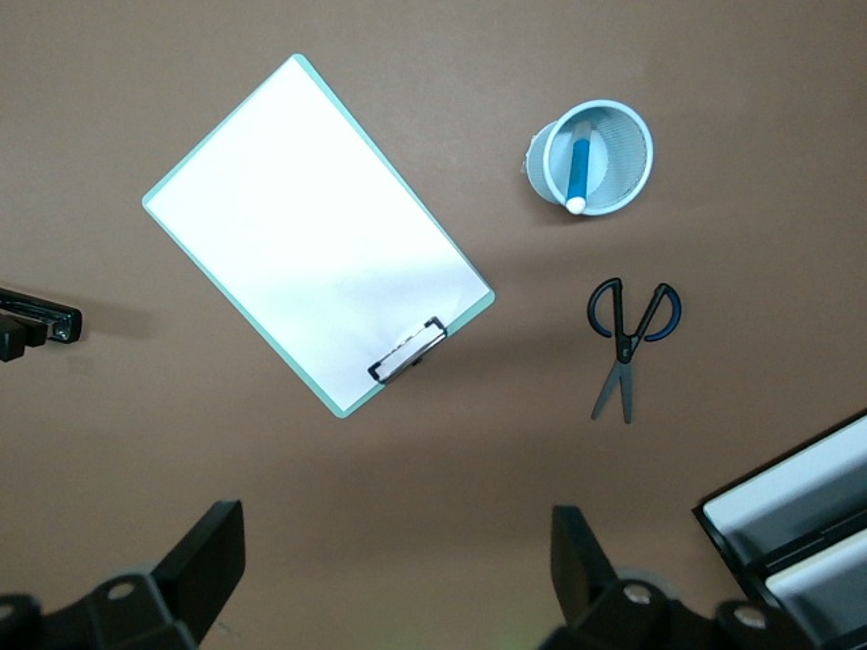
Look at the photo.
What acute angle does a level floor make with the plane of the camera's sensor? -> 14°.
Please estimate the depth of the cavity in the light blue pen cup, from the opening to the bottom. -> 92 mm.
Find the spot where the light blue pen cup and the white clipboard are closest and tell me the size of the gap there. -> 93 mm.
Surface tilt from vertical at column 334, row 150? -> 90°.
